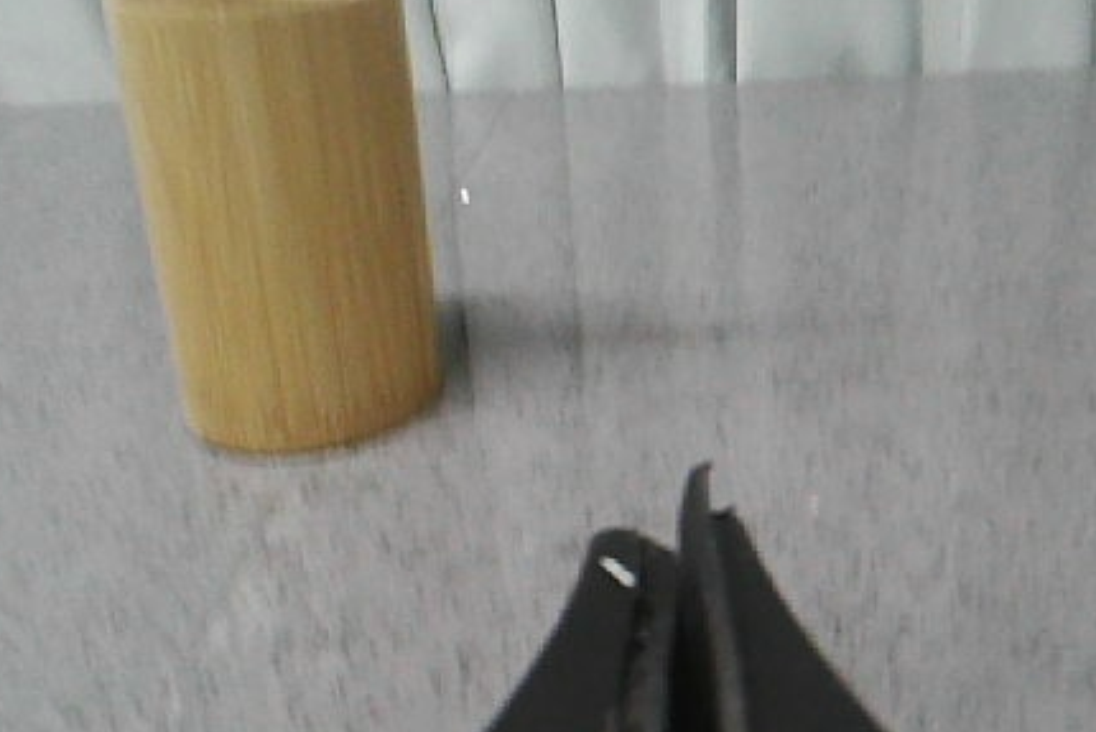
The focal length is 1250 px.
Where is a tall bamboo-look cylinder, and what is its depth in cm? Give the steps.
Location: (266, 77)
Opposite edges: (150, 226), (418, 180)
Size in the image = √((418 - 150)² + (226 - 180)²) = 272 px
Real size ≈ 7.6 cm
Depth = focal length × real size / size in the image = 1250 × 7.6 / 272 = 34.9 cm
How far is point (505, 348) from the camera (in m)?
0.438
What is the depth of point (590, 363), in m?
0.425
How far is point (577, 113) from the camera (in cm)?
73.0
